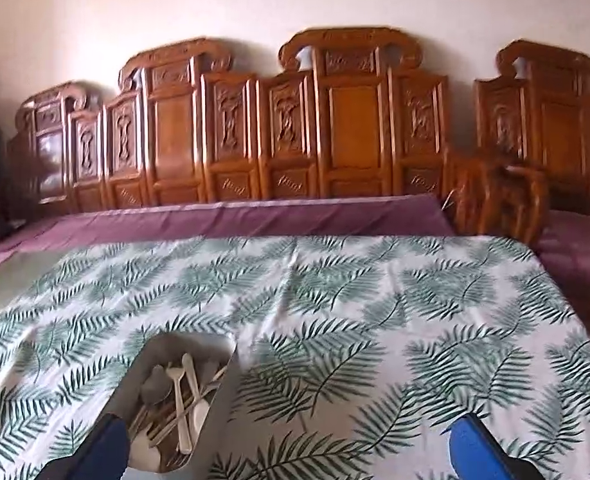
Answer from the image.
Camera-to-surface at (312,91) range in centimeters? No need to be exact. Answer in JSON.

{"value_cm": 140}

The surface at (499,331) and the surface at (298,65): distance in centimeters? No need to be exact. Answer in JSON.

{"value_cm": 122}

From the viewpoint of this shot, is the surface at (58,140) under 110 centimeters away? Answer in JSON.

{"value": false}

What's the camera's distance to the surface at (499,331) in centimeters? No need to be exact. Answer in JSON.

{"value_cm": 51}

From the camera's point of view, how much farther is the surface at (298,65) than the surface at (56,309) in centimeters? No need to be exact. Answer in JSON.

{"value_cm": 74}

